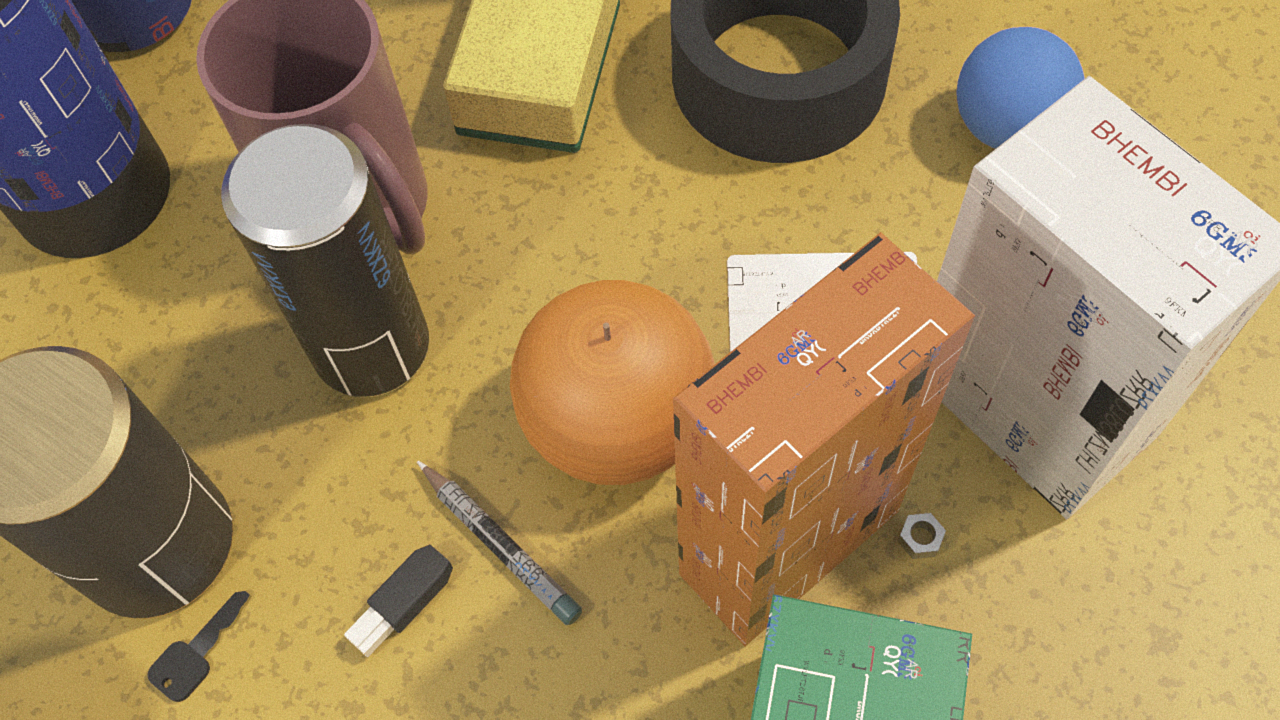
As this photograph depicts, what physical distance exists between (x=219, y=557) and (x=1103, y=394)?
0.35 m

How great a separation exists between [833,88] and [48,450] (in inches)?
13.95

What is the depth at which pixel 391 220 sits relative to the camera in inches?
23.32

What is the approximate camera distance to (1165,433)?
566mm

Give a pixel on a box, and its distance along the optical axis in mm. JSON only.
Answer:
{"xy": [1095, 290], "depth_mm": 433}

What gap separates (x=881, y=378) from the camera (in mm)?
392

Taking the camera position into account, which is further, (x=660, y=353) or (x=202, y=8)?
(x=202, y=8)

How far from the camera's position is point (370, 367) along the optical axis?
55.9 centimetres

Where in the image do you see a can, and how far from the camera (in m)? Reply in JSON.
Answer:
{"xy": [104, 487], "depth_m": 0.448}

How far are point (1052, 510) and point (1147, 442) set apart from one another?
47mm

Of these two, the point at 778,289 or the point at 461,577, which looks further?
the point at 778,289

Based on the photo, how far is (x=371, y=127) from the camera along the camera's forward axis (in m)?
0.55

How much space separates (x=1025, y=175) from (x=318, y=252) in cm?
24.6

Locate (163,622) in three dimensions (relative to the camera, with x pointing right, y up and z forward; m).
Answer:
(-0.195, -0.107, 0.545)

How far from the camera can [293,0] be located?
56.2 centimetres

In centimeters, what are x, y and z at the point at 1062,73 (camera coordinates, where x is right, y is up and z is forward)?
(18.6, 12.6, 58.8)

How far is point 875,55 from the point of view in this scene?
23.69 inches

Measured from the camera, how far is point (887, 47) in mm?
603
